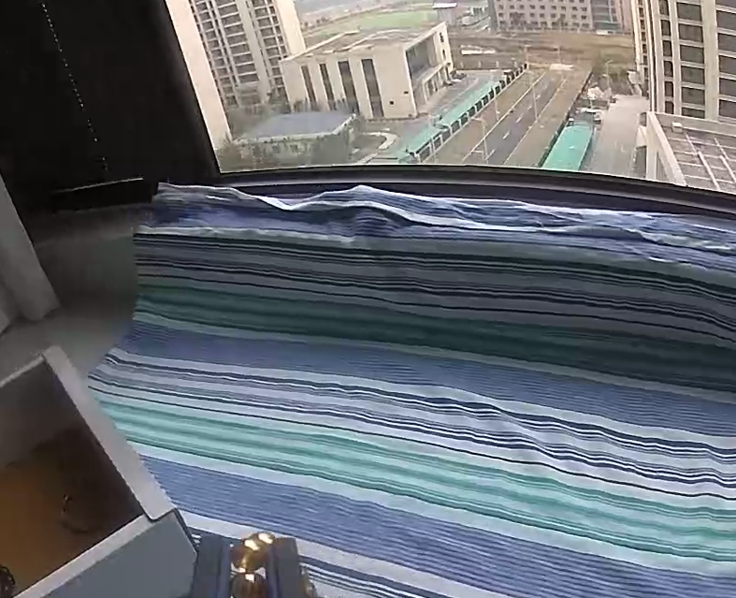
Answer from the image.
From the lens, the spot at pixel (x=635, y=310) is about 0.544 metres away.
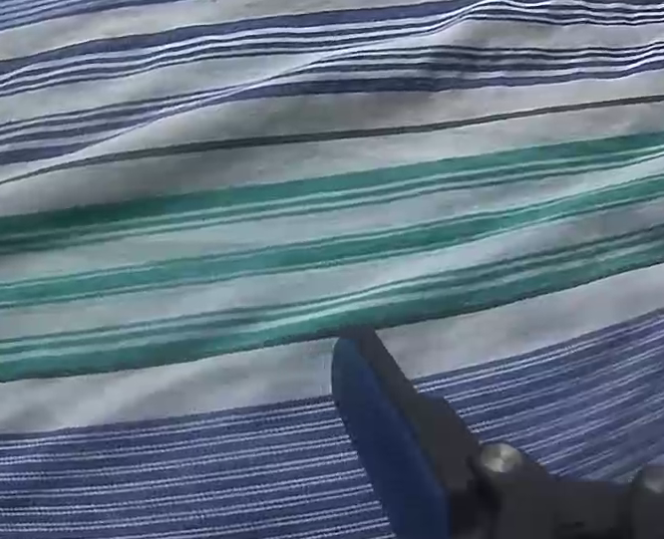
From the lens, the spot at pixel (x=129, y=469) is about 0.141 metres away.
